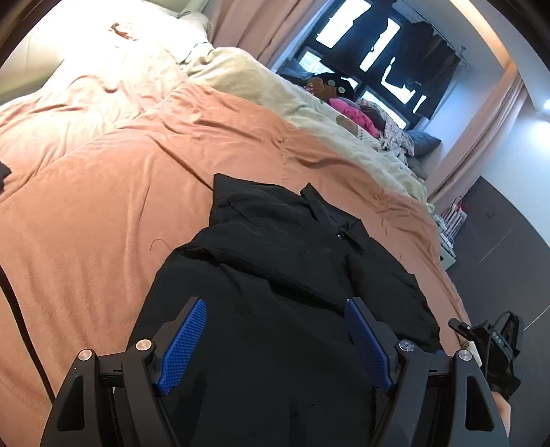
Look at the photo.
In camera coordinates, the surface at (x=378, y=123) has a depth of one hundred forty-seven centimetres.
The surface at (x=336, y=230) appears at a camera distance of forty-two centimetres.
The segment joining the surface at (x=124, y=315) and the surface at (x=117, y=196) has a length of sixteen centimetres.
Measured point to point, the surface at (x=112, y=224) and the surface at (x=415, y=155) are two hundred twenty-one centimetres apart.
The distance between the lens and the surface at (x=117, y=196) is twenty-three centimetres.
In terms of distance to the camera, between the surface at (x=112, y=224) and the surface at (x=415, y=155) the larger belongs to the surface at (x=415, y=155).
Measured from the camera, the surface at (x=124, y=315) is fourteen centimetres away.
The actual distance between the surface at (x=336, y=230) and the surface at (x=415, y=144) is close to one hundred eighty-nine centimetres.
